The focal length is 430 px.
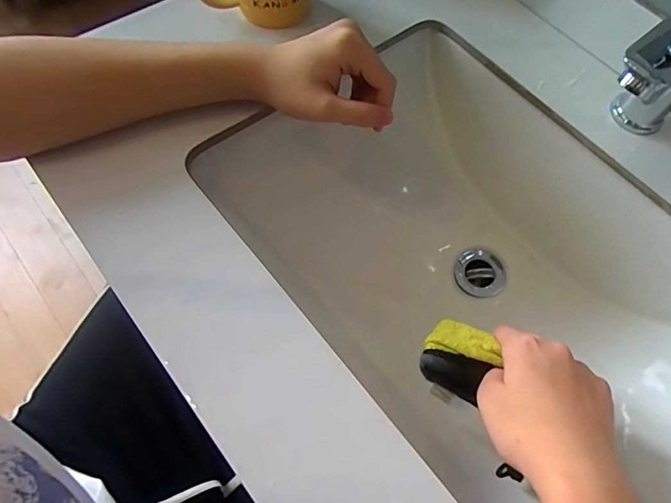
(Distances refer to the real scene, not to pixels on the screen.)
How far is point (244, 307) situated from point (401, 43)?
1.033ft

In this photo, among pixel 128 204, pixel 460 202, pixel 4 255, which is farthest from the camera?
pixel 4 255

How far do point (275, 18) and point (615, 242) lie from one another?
1.334 feet

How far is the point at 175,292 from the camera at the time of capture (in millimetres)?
325

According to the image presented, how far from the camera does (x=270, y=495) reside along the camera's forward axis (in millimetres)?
268

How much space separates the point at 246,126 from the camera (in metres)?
0.397

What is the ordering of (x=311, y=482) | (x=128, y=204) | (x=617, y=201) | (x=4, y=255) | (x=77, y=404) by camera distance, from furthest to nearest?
(x=4, y=255), (x=77, y=404), (x=617, y=201), (x=128, y=204), (x=311, y=482)

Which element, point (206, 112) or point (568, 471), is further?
point (206, 112)

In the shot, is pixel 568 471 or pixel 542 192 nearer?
pixel 568 471

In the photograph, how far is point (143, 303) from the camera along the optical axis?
1.052 ft

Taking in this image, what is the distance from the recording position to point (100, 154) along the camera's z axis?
37.4 cm

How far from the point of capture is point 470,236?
0.478m

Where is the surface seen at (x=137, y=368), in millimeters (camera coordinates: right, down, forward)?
(-266, 159, 616)

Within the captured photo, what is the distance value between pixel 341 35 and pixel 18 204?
58.97 inches

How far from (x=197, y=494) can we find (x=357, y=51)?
1.764 feet

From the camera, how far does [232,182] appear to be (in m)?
0.398

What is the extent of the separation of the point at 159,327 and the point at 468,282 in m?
0.320

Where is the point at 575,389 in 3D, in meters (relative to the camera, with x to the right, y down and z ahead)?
(0.159, 0.091, 0.269)

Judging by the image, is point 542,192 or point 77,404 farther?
point 77,404

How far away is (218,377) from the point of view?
30.2cm

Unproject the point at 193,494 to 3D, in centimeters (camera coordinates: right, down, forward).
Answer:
(-17.1, 29.9, 54.9)

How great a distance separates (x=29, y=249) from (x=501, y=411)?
1494 millimetres

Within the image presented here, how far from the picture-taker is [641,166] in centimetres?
35.6
